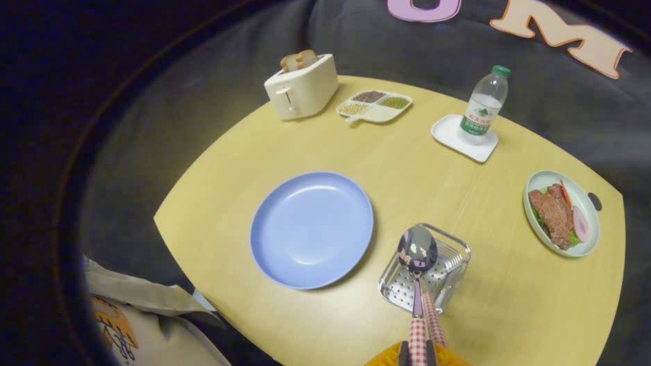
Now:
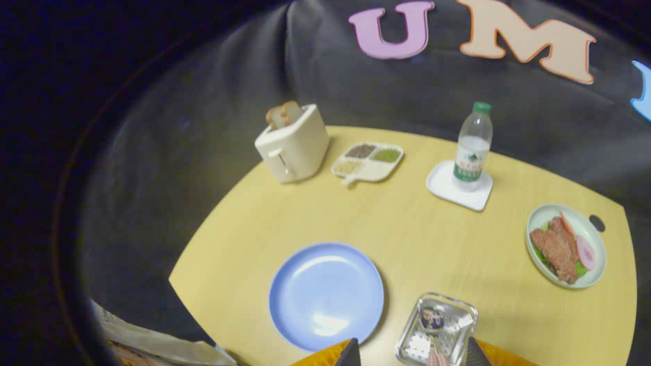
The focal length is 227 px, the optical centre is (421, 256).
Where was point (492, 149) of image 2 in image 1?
[502, 112]
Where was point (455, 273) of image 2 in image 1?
[448, 216]
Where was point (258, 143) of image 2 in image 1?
[268, 83]
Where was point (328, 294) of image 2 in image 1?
[314, 224]
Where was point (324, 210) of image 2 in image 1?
[323, 145]
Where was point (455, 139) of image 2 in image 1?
[467, 97]
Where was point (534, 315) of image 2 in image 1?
[522, 272]
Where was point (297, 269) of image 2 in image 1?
[287, 195]
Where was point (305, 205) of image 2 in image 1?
[305, 140]
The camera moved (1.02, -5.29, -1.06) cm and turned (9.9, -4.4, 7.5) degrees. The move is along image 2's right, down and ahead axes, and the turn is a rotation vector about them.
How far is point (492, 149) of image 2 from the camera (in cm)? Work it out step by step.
In image 1: (502, 112)
Lens distortion: too large to triangulate
Depth ≈ 59.8 cm
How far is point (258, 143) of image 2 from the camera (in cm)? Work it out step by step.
In image 1: (268, 83)
Lens distortion: too large to triangulate
Depth ≈ 35.9 cm
